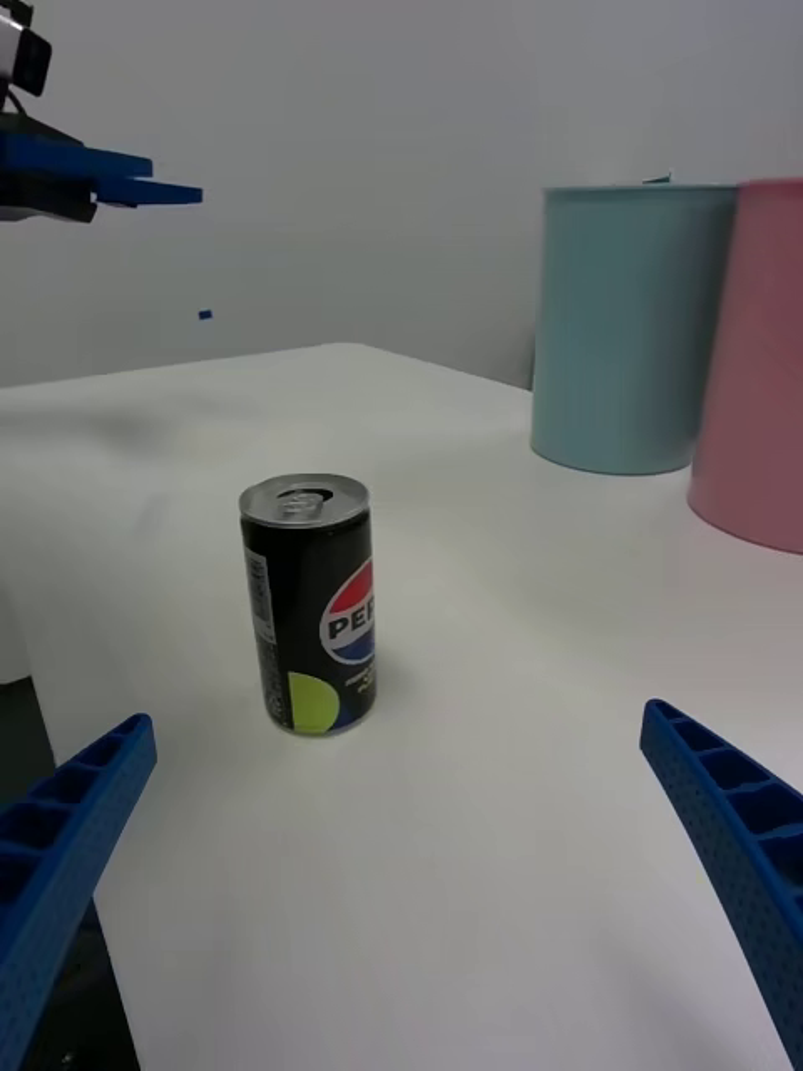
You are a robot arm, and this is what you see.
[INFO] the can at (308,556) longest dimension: 11 cm
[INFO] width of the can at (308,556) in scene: 5 cm
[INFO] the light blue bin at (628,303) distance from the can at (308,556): 38 cm
